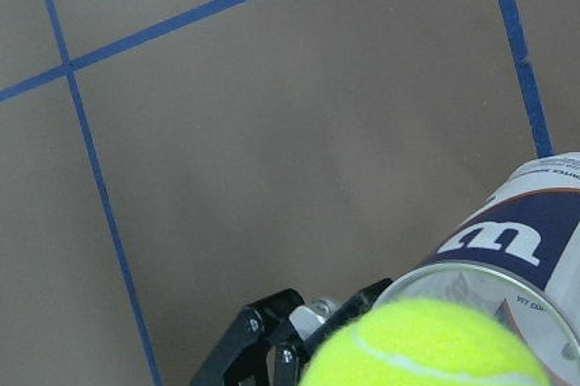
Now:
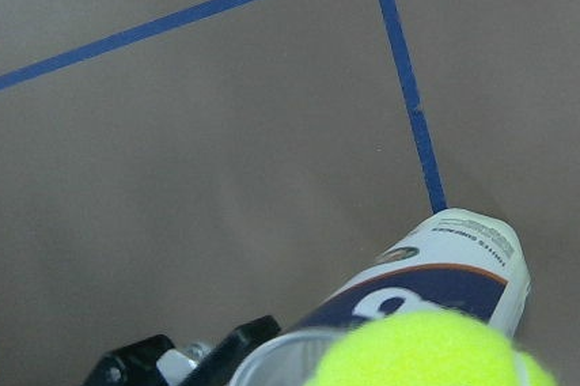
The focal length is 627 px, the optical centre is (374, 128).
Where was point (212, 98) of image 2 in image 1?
[323, 52]
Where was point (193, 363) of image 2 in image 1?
[321, 319]
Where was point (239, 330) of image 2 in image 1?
[361, 293]
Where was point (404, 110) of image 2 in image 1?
[512, 62]
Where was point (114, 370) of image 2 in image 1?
[253, 321]
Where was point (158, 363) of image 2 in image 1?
[290, 317]
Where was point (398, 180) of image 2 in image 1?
[506, 131]
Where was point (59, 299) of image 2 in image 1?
[193, 236]
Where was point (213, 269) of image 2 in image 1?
[329, 214]
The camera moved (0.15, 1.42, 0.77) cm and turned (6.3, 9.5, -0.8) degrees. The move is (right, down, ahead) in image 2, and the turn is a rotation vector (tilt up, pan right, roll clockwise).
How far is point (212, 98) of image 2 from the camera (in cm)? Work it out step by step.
Match in image 1: (323, 52)
Lens distortion: small
Without the rotation = (323, 52) rotated by (-6.3, -9.5, 0.8) degrees = (217, 119)
Parallax in y = 119 - 98 = 21 px
Pixels from centre = 119 - 128 = -9 px
Depth = (focal length * move down - pixels from centre * move ahead) / parallax = (627 * 1.42 - (-9) * 0.77) / 21 = (890.34 - (-6.93)) / 21 = 897.27 / 21 = 42.7 cm
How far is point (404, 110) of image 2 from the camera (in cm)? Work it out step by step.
Match in image 1: (512, 62)
Lens distortion: small
Without the rotation = (512, 62) rotated by (-6.3, -9.5, 0.8) degrees = (406, 133)
Parallax in y = 133 - 110 = 23 px
Pixels from centre = 133 - 128 = 5 px
Depth = (focal length * move down - pixels from centre * move ahead) / parallax = (627 * 1.42 - 5 * 0.77) / 23 = (890.34 - 3.85) / 23 = 886.49 / 23 = 38.5 cm
